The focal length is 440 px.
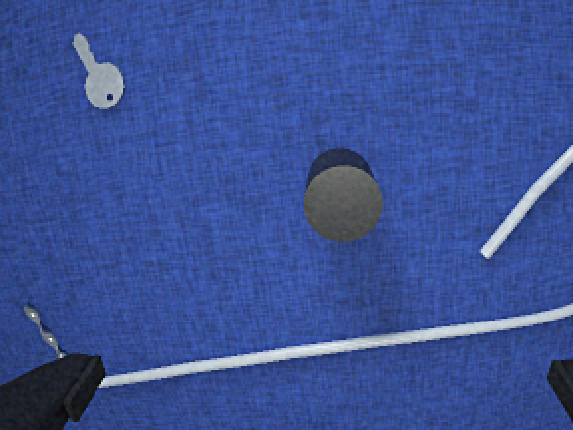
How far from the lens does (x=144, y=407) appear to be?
27.8 centimetres

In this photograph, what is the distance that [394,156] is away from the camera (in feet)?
0.697

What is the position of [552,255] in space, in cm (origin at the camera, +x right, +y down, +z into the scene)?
(15.2, 2.3, 22.1)

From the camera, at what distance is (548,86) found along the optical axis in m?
0.193

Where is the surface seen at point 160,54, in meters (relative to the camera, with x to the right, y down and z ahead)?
(-0.065, -0.080, 0.206)

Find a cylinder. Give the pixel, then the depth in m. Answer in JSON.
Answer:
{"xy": [343, 196], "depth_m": 0.175}

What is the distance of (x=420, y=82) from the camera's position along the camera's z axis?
0.656 ft

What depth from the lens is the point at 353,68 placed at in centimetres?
20.1

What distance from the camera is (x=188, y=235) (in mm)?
235

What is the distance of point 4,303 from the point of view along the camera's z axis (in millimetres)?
263

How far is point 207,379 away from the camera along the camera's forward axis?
264 millimetres

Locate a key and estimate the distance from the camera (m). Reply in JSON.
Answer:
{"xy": [100, 76], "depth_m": 0.209}
